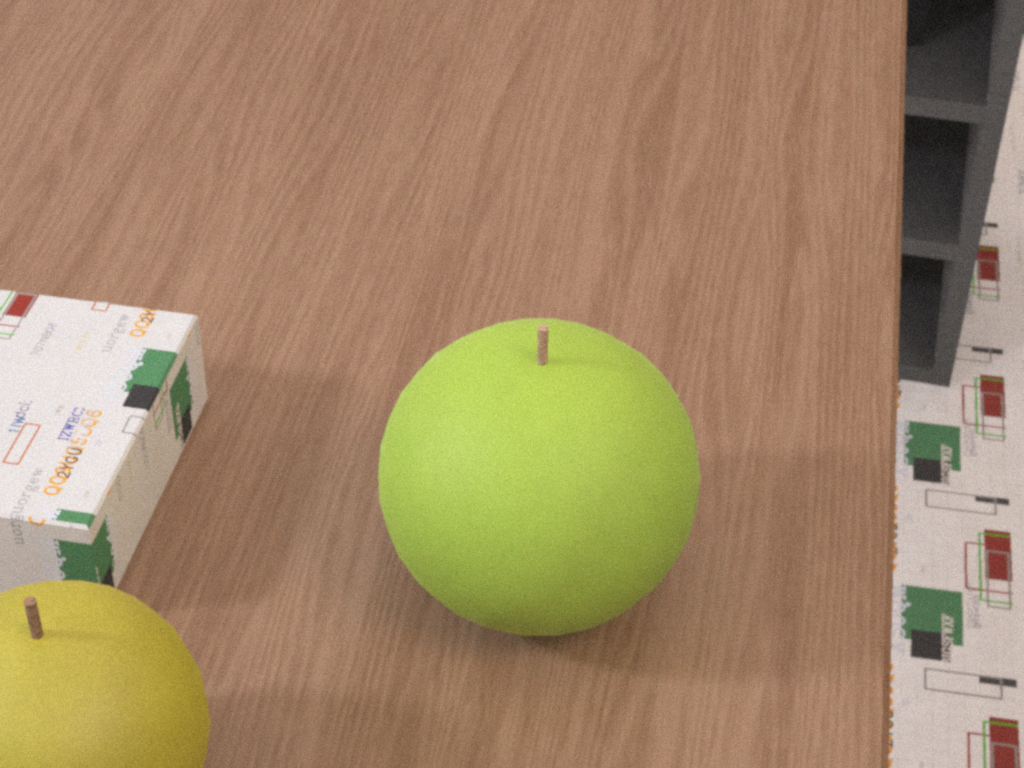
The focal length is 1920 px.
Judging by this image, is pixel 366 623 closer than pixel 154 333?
Yes

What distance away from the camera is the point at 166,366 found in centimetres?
50.3

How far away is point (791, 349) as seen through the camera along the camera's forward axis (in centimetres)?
56.0

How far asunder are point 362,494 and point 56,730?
0.145m

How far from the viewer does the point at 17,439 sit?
1.575 ft

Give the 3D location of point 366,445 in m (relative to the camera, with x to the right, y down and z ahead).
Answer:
(-0.040, 0.017, 0.526)

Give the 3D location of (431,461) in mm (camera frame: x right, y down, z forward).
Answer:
(-18, 18, 436)

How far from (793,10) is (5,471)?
0.369m

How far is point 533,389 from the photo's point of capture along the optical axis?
0.436 metres

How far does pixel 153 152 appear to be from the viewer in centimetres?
63.5

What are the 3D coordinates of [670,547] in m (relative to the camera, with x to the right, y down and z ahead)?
(0.037, 0.038, 0.447)

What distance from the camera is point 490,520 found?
42.9 centimetres

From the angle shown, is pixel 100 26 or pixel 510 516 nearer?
pixel 510 516

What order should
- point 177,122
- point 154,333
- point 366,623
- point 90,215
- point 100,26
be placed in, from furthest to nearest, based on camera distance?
point 100,26
point 177,122
point 90,215
point 154,333
point 366,623

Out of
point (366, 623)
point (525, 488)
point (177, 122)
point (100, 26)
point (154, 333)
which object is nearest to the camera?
point (525, 488)

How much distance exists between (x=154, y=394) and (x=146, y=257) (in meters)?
0.107

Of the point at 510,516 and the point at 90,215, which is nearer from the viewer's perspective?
the point at 510,516

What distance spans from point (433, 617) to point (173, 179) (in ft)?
0.693

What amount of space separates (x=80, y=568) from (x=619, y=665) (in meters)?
0.133

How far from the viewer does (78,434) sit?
0.482 m

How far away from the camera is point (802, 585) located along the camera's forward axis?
1.600 feet

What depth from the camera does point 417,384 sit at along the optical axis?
1.487 feet

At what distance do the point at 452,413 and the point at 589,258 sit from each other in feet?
0.546
